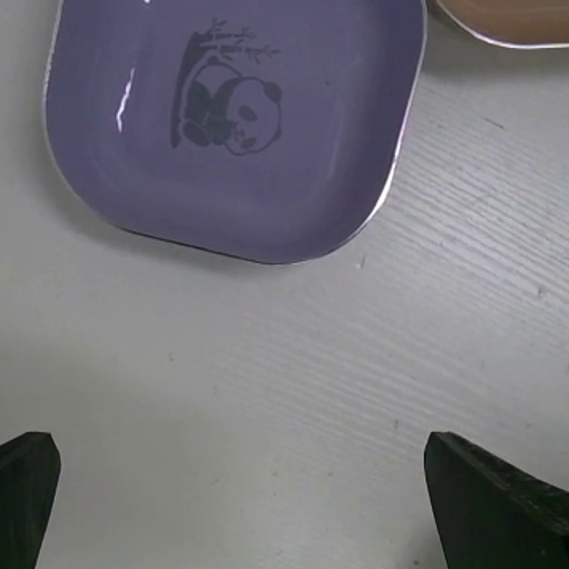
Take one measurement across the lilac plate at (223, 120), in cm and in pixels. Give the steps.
True size ≈ 14.4 cm
Opposite edges: (47, 124), (404, 124)
Size in pixels = 404 - 47 = 357 px
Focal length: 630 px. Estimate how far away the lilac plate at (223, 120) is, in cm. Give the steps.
Distance = focal length * true size / size in pixels = 630 * 14.4 / 357 = 25.4 cm
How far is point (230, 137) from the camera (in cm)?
27.9
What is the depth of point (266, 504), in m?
0.307
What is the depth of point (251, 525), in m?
0.308
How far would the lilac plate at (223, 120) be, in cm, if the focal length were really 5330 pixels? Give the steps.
Distance = focal length * true size / size in pixels = 5330 * 14.4 / 357 = 215.0 cm
